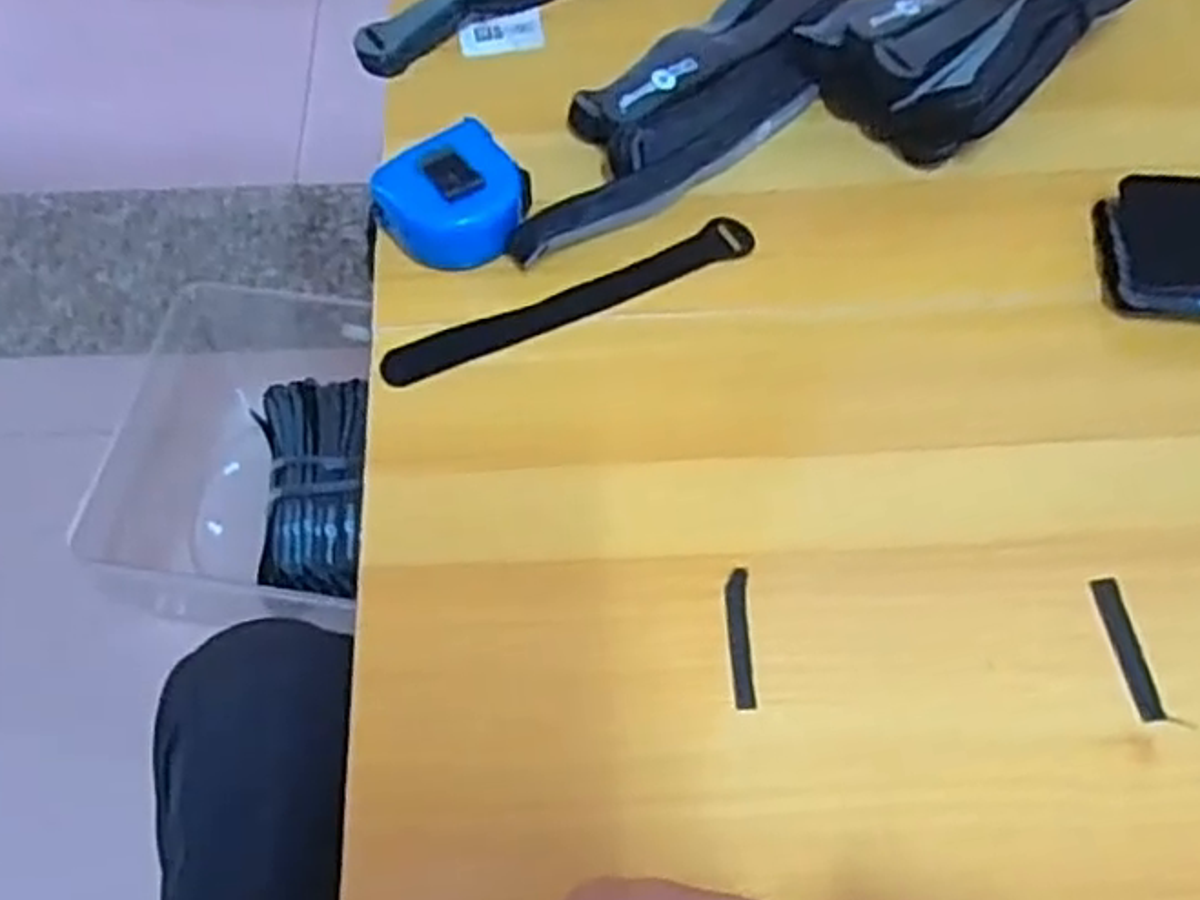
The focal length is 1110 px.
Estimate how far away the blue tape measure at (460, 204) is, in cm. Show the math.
Edge pixels: (408, 146), (501, 255)
Actual span ≈ 7.2 cm
Span in the image = √((501 − 408)² + (255 − 146)²) = 143 px
Distance = focal length × actual span ÷ span in the image = 1110 × 7.2 ÷ 143 = 55.9 cm
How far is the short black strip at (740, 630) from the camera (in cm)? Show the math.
Edge pixels: (734, 569), (744, 711)
Actual span ≈ 5.8 cm
Span in the image = √((744 − 734)² + (711 − 569)²) = 142 px
Distance = focal length × actual span ÷ span in the image = 1110 × 5.8 ÷ 142 = 45.3 cm
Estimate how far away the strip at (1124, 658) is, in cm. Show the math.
Edge pixels: (1100, 578), (1155, 723)
Actual span ≈ 6.2 cm
Span in the image = √((1155 − 1100)² + (723 − 578)²) = 155 px
Distance = focal length × actual span ÷ span in the image = 1110 × 6.2 ÷ 155 = 44.4 cm
